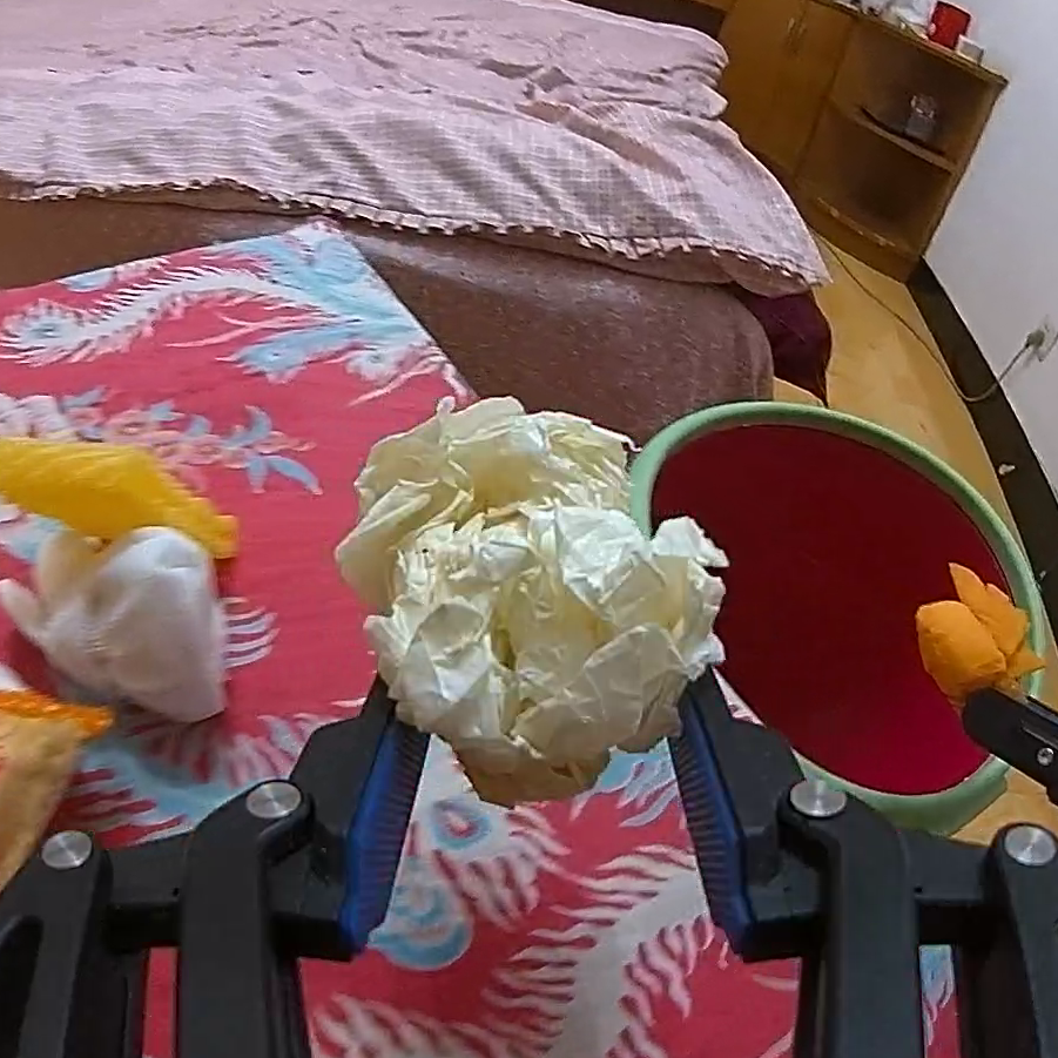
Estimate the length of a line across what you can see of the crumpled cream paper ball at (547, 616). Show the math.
Physical size: about 6.2 cm
Opposite edges: (392, 436), (656, 742)
Size in the image = sqrt((656 - 392)^2 + (742 - 436)^2) = 404 px
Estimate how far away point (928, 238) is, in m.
2.062
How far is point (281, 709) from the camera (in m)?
0.196
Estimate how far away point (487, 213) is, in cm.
64.3
